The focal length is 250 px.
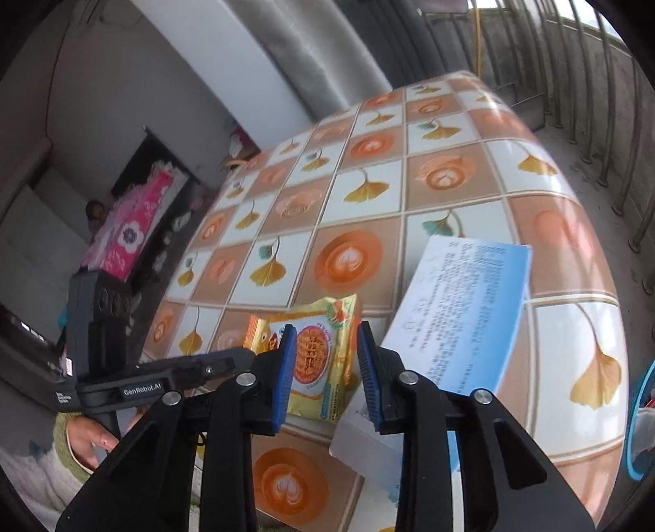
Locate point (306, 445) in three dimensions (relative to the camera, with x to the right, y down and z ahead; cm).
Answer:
(-1.3, 12.4, 14.6)

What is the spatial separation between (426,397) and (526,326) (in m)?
0.104

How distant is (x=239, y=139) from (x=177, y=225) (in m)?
1.443

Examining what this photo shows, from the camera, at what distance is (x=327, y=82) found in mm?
660

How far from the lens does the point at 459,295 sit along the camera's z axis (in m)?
0.124

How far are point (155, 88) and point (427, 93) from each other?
206.9 centimetres

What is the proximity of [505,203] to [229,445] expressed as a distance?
0.233 meters

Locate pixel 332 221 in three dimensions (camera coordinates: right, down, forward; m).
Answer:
(0.008, -0.052, 0.269)

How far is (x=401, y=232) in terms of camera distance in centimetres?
21.3

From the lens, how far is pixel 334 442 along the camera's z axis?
0.118 meters

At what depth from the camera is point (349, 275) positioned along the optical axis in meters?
0.216

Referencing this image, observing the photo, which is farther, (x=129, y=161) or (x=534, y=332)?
(x=129, y=161)

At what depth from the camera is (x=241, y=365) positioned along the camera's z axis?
0.571ft

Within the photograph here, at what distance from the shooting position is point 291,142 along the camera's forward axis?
1.589ft

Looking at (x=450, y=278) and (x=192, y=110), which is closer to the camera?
(x=450, y=278)

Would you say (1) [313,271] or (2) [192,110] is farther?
(2) [192,110]

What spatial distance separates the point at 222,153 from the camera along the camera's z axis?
1.748 metres

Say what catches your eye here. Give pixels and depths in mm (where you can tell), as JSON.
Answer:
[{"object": "pink blanket", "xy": [131, 229], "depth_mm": 1547}, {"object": "yellow snack packet", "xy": [324, 348], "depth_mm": 166}, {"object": "blue-and-white carton", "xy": [463, 311], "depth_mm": 118}, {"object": "blue-rimmed container", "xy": [637, 430]}]
